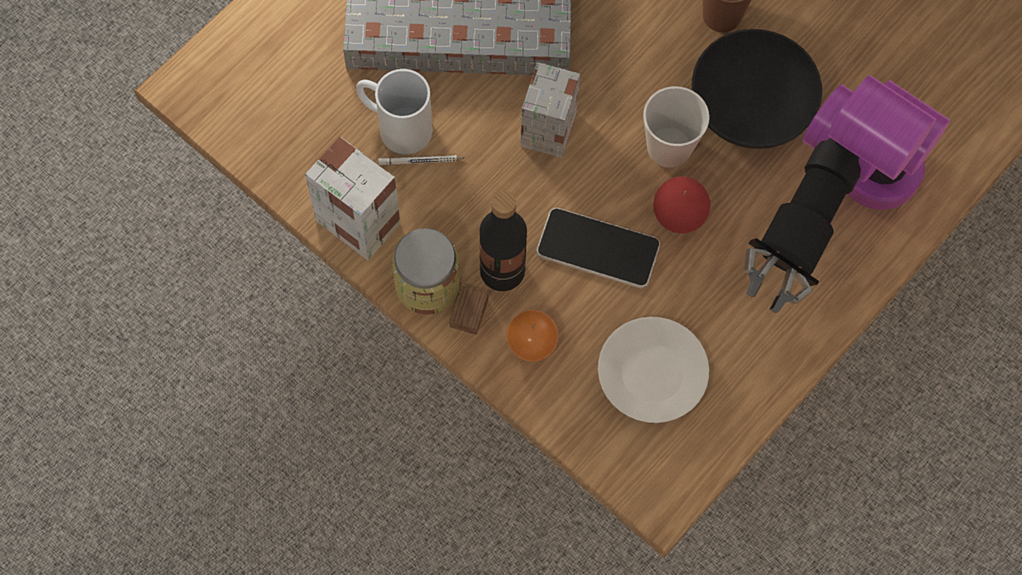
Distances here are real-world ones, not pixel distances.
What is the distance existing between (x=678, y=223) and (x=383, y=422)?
31.49 inches

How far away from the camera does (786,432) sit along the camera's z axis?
3.001 meters

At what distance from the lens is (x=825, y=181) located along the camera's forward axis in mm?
2237

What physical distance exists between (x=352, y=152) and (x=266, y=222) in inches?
33.01

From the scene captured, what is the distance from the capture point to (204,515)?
294.1cm

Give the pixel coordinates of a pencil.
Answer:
(419, 160)

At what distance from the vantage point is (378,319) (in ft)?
10.043

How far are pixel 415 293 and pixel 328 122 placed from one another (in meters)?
0.315

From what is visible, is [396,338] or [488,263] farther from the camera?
[396,338]

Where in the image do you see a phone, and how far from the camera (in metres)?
(598,247), 2.429 metres

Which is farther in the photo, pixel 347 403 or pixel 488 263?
pixel 347 403

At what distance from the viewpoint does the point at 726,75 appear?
8.272 ft

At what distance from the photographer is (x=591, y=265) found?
242.0 cm

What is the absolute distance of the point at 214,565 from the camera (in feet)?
9.558

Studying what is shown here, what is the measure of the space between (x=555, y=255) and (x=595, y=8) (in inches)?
15.02

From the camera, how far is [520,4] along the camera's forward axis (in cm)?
250.2

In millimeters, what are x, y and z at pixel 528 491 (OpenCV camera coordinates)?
(29, 331, 2961)

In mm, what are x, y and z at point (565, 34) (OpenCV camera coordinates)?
(74, -344, 2487)

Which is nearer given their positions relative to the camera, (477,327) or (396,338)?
(477,327)
